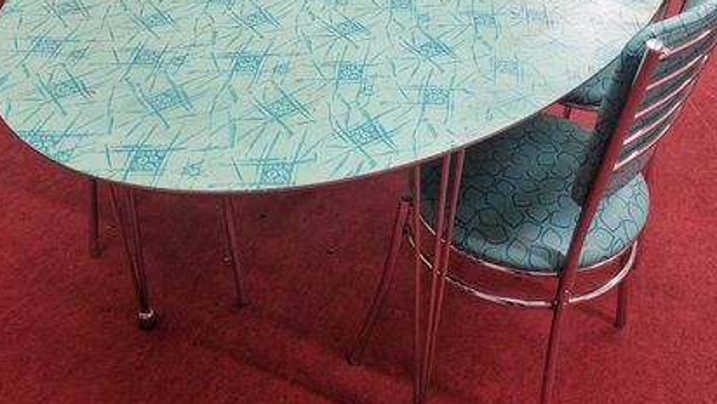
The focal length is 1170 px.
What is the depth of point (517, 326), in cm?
257.0
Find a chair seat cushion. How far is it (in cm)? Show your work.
Location: (533, 199)
Endpoints: (422, 185), (646, 215)
Size in pixels = sqrt((646 - 422)**2 + (215 - 185)**2) = 226 px
True size ~ 42.6 cm
Depth = focal length * true size / size in pixels = 1170 * 42.6 / 226 = 220.5 cm
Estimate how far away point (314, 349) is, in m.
2.507
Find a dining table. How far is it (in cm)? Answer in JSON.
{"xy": [335, 2], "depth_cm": 214.6}
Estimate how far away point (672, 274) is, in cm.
269.6
